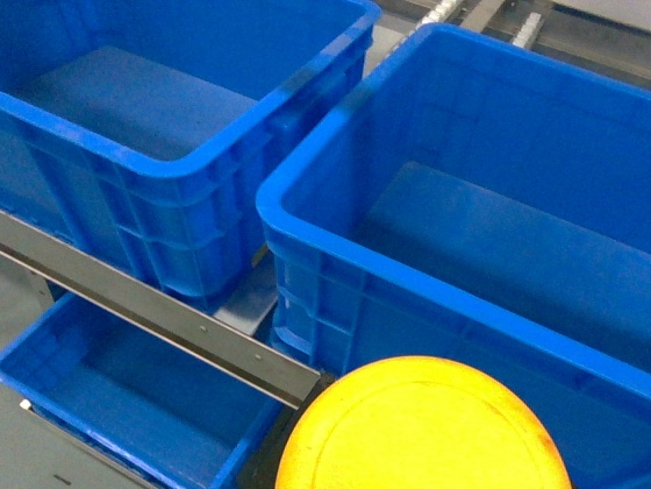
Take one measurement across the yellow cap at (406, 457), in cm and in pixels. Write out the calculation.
Real size ≈ 3.9 cm
Edge pixels: (281, 457), (560, 457)
Apparent size = 560 - 281 = 279 px
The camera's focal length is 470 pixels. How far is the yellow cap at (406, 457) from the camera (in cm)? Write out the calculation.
Depth = focal length · real size / apparent size = 470 · 3.9 / 279 = 6.6 cm
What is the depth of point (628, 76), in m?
0.938
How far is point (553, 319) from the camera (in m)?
0.466
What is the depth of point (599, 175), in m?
0.489
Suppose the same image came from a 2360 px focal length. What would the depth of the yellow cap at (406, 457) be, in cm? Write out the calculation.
Depth = focal length · real size / apparent size = 2360 · 3.9 / 279 = 33.0 cm
